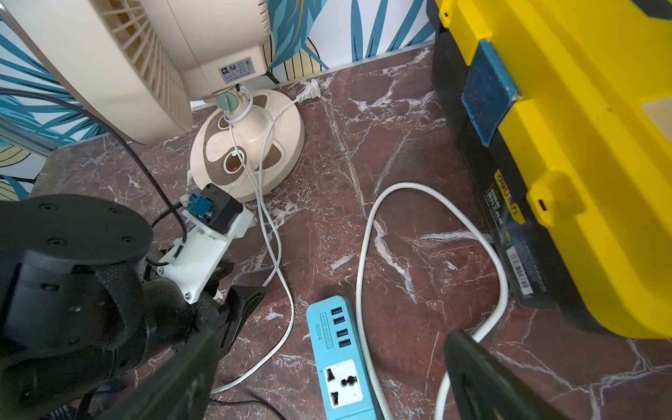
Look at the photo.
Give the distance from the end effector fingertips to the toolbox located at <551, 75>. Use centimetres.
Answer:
19.7 cm.
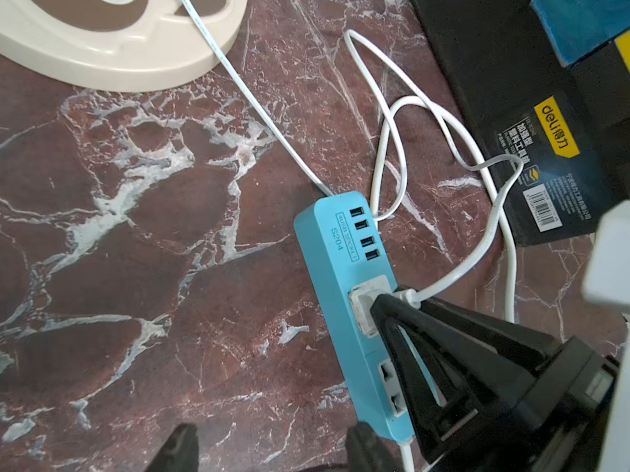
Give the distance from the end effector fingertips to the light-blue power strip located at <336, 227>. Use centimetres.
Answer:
15.6 cm.
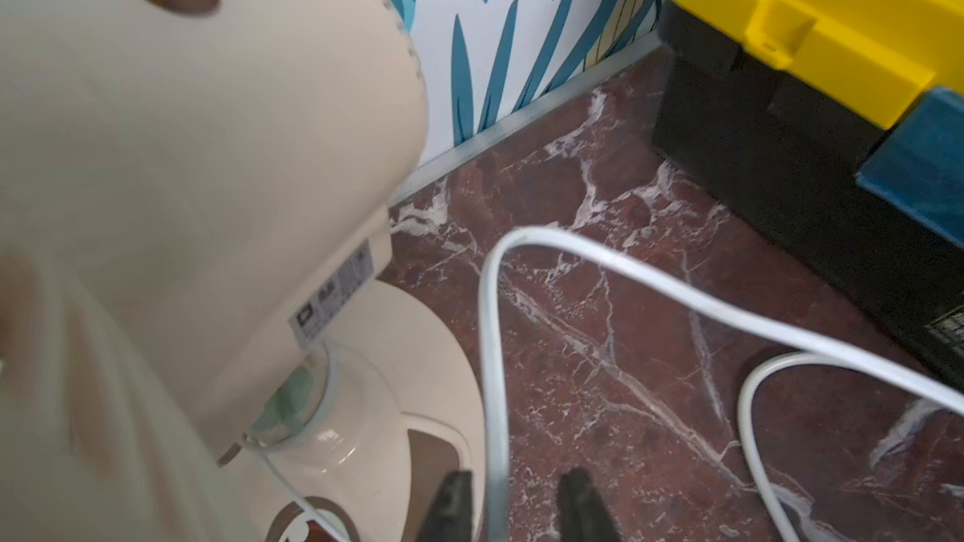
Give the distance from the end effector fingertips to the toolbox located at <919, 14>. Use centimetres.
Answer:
25.0 cm.
